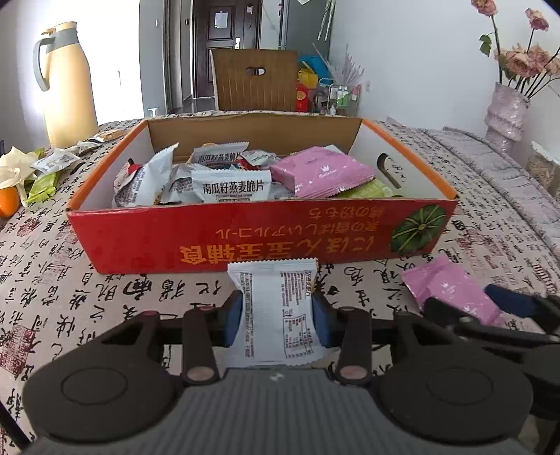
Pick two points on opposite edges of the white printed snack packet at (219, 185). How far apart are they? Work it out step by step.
Real size ≈ 6.3 cm
Edge pixels: (192, 185), (270, 186)
Size in the image = sqrt((270 - 192)^2 + (186 - 185)^2) = 78 px
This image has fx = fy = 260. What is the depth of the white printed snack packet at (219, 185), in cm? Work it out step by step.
Depth = focal length * real size / size in the image = 260 * 6.3 / 78 = 21.0 cm
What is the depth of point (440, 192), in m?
0.215
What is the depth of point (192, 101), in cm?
378.5
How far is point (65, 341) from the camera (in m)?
0.138
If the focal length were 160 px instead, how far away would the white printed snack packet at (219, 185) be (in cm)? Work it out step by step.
Depth = focal length * real size / size in the image = 160 * 6.3 / 78 = 12.9 cm
